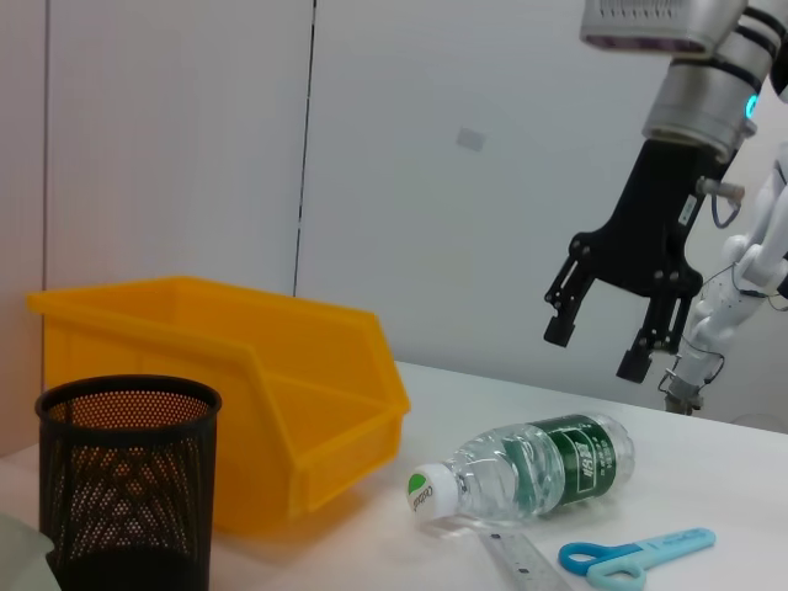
the bottle grasp width: 5.6 centimetres
the bottle distance from lens: 45.8 centimetres
distance between the bottle at x=515, y=473 and the yellow trash can at x=302, y=369: 17.4 centimetres
